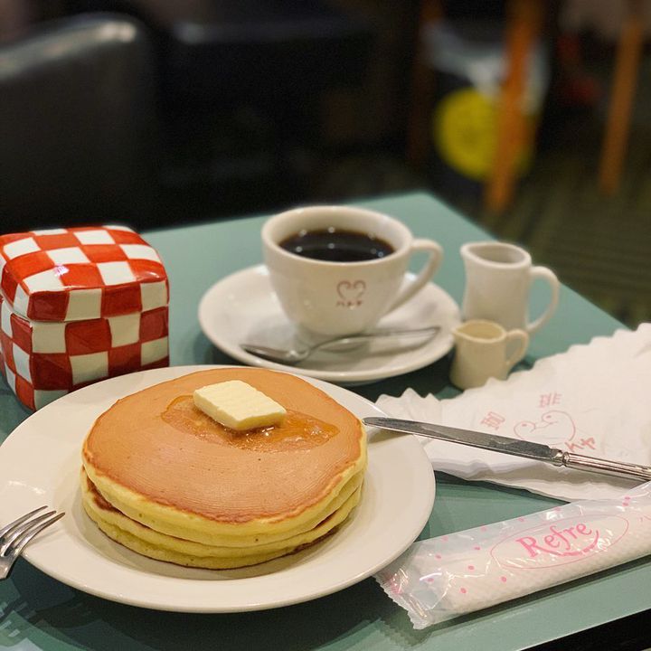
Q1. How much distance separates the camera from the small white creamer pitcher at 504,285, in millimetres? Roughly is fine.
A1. 771 mm

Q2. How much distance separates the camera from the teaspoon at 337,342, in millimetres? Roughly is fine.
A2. 771 mm

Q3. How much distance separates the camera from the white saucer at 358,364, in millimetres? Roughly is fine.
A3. 761 mm

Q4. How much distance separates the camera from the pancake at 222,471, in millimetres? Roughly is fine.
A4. 592 mm

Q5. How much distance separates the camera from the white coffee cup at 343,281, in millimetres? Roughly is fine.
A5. 742 mm

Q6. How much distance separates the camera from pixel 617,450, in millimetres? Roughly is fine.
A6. 688 mm

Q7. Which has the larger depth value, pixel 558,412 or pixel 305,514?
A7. pixel 558,412

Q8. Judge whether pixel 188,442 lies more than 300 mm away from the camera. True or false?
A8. true

